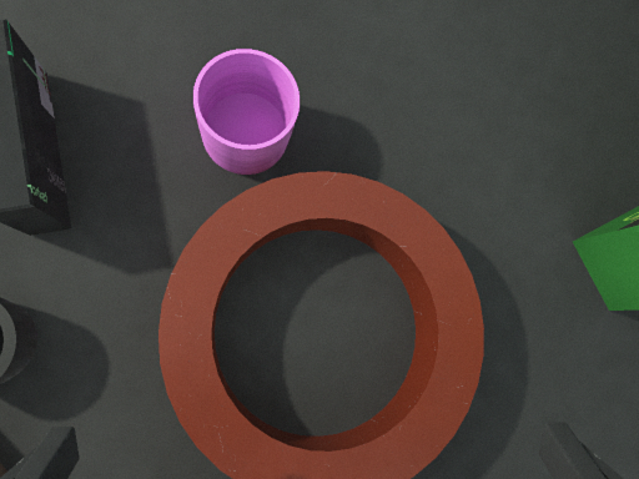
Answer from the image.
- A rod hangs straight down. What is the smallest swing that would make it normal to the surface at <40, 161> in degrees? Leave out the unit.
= 90
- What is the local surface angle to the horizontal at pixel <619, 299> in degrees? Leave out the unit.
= 90
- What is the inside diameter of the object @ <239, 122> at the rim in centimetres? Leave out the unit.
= 3
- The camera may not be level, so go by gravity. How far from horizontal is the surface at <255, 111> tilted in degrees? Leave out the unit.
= 0
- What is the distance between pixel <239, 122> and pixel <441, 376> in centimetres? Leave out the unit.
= 12
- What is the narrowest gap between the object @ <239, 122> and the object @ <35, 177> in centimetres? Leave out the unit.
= 5
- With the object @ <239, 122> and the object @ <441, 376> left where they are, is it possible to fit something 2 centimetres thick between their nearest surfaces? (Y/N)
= N
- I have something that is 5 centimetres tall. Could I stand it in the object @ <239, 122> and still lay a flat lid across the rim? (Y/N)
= N
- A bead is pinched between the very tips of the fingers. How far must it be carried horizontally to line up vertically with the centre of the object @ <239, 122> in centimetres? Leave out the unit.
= 10
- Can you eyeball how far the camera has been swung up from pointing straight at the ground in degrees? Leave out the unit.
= 12
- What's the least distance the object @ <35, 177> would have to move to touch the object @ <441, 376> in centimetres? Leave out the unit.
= 4
